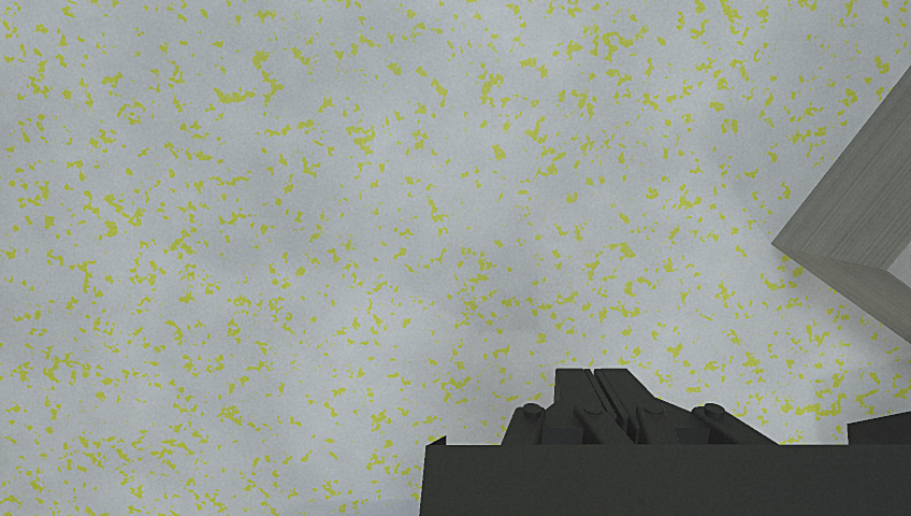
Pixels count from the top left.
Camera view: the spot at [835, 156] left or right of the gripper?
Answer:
right
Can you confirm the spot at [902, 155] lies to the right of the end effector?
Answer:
yes
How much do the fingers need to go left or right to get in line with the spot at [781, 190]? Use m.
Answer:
right by 0.072
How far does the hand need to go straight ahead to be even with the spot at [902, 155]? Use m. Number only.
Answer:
0.012
